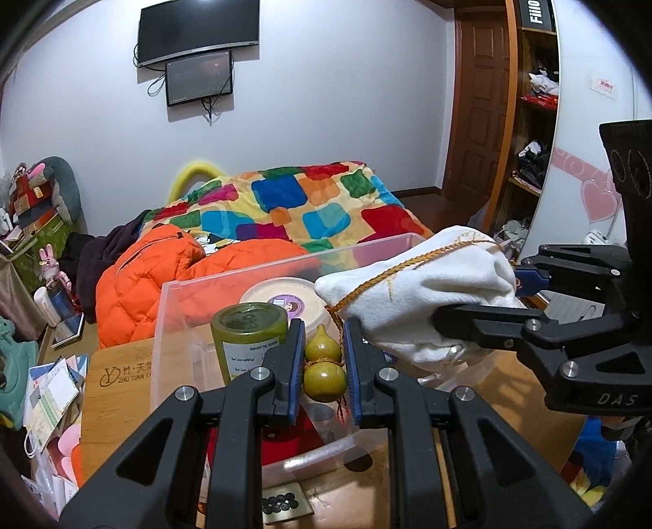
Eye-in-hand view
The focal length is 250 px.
Q1. How far off is the spot at [222, 325] from whoever took this picture?
A. 2.6 inches B. 4.4 inches
A1. B

Q2. How far off is the spot at [245, 242] from whoever took this picture?
A. 8.8 inches B. 4.9 inches C. 15.9 inches D. 2.7 inches
A2. C

Q3. How far off is the spot at [176, 331] from whoever took this picture?
A. 13.5 inches B. 28.2 inches C. 6.5 inches D. 3.1 inches
A3. C

Q4. How far off is the spot at [314, 437] from whoever took this picture?
A. 5.6 inches B. 36.3 inches C. 10.5 inches D. 19.5 inches
A4. A

